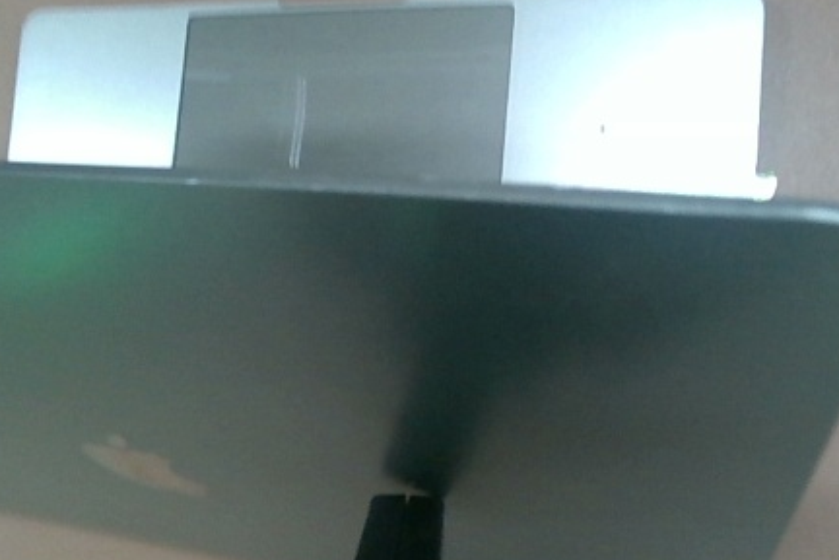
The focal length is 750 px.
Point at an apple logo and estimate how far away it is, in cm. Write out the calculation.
Pixel: (148, 469)
Opposite edges: (94, 443), (203, 495)
Size in pixels = √((203 - 94)² + (495 - 443)²) = 121 px
True size ≈ 3.2 cm
Distance from the camera = focal length × true size / size in pixels = 750 × 3.2 / 121 = 19.8 cm
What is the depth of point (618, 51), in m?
0.254
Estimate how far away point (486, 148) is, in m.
0.263
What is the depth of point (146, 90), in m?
0.304
